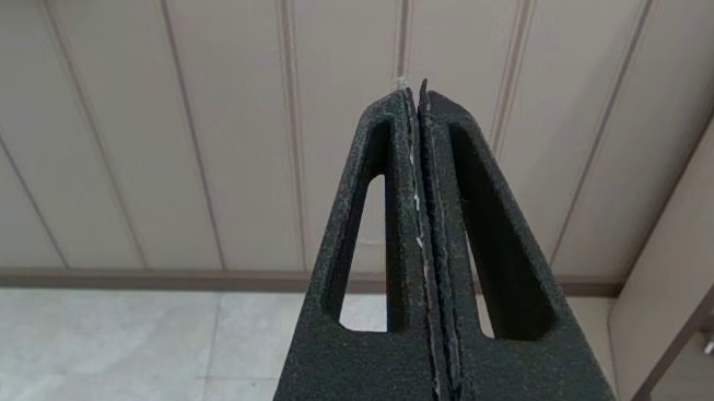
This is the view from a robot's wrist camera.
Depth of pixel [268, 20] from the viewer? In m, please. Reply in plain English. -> Somewhere near 0.684 metres.
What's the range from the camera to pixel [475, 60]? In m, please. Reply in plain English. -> 0.723 metres.
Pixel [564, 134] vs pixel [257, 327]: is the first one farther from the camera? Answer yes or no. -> no
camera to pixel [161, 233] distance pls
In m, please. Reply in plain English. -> The camera is 0.965 metres from pixel [161, 233].
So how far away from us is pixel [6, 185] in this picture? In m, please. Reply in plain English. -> Roughly 0.876 metres.
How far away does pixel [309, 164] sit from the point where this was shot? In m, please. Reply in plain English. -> Close to 0.853 metres.
